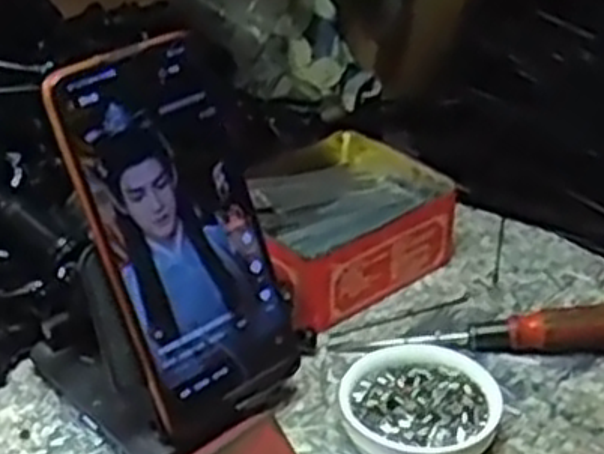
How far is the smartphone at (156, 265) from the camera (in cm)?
43.7
